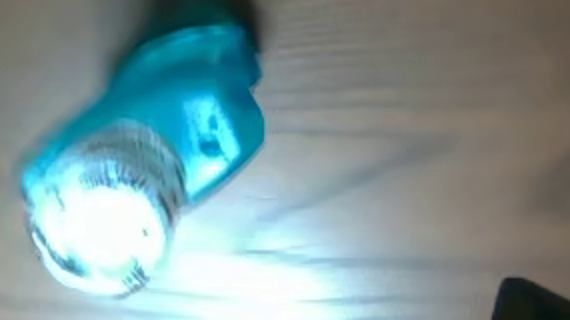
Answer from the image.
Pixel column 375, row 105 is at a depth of 31.1 centimeters.
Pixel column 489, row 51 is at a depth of 30.6 centimeters.
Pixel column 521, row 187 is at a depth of 32.7 centimeters.
